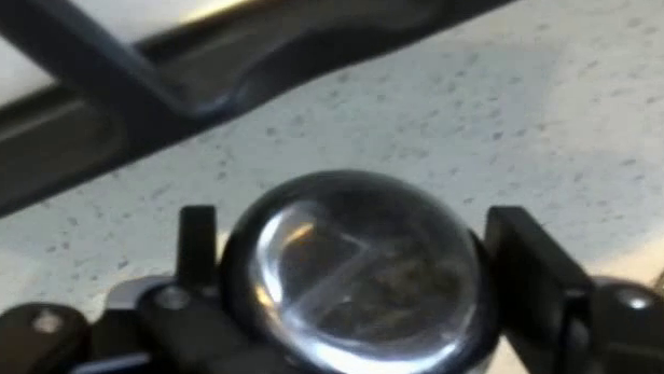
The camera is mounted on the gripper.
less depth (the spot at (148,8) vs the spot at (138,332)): the spot at (138,332)
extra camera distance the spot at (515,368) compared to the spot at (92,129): 20 cm
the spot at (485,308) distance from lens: 15 cm
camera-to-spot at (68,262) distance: 22 cm
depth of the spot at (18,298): 22 cm
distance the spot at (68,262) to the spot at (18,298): 2 cm
